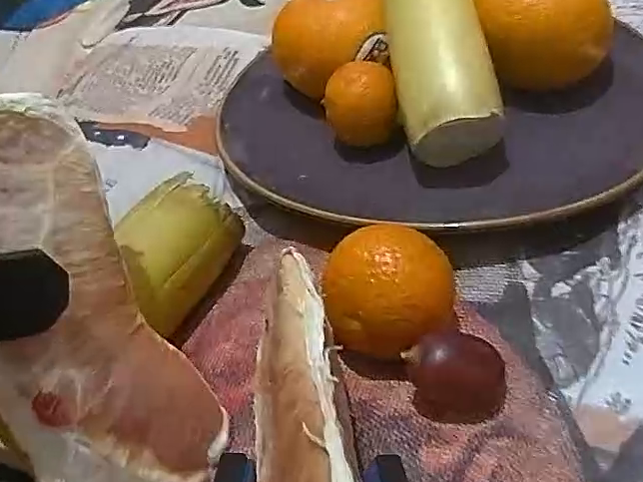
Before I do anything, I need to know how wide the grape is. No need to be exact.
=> approximately 25 millimetres
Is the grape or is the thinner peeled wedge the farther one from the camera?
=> the grape
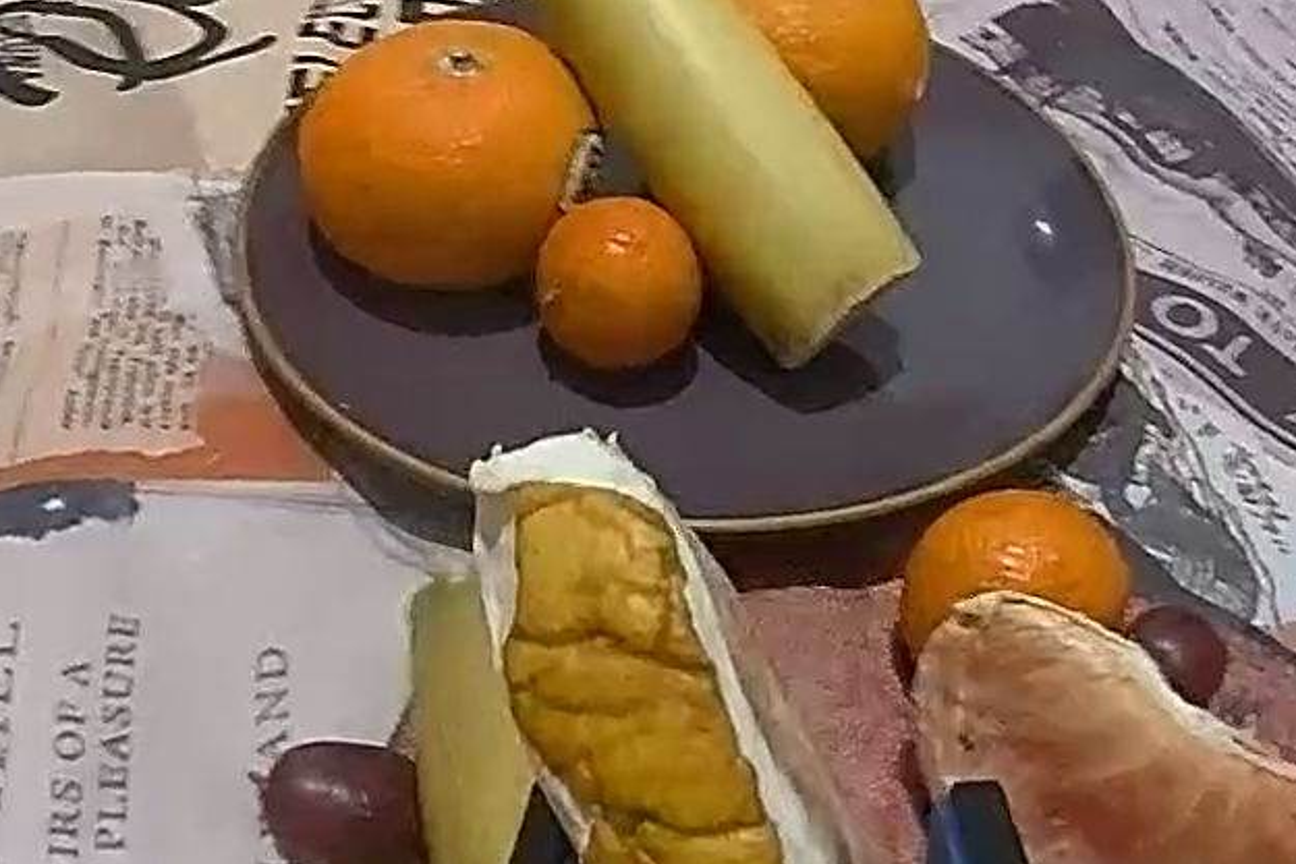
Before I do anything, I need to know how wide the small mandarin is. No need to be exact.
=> approximately 33 millimetres
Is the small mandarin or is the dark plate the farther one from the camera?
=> the dark plate
